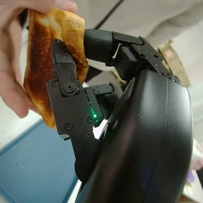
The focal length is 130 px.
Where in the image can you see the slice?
[41, 72]

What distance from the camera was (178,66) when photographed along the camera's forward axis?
2.69 m

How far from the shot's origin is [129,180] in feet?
0.17

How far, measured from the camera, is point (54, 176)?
0.934ft

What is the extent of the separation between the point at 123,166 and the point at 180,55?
3.39m

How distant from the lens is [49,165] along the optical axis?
0.941 ft

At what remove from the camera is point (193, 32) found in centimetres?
247.3

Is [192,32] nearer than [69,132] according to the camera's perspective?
No

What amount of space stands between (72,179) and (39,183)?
0.278 ft

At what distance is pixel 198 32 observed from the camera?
2.45 m

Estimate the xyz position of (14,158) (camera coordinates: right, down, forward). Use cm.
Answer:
(-16.5, 10.8, 24.3)

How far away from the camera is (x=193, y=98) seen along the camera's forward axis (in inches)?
128.50

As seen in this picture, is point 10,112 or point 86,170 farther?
point 10,112

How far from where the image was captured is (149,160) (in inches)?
2.10

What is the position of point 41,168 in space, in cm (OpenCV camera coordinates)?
(-12.7, 14.1, 27.2)

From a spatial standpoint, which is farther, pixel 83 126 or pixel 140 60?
pixel 140 60

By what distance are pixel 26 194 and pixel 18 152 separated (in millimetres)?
77

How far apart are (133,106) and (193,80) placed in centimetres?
371.6
